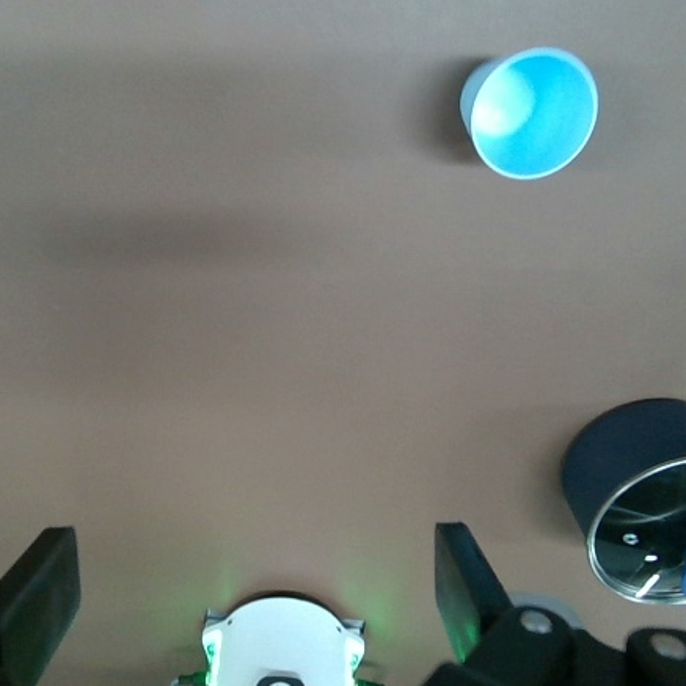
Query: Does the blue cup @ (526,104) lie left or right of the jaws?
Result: Right for the blue cup @ (526,104).
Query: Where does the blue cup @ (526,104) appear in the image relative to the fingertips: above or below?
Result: In the image, the blue cup @ (526,104) is above the fingertips.
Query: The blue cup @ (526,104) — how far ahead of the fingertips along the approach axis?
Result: 0.285 meters ahead.
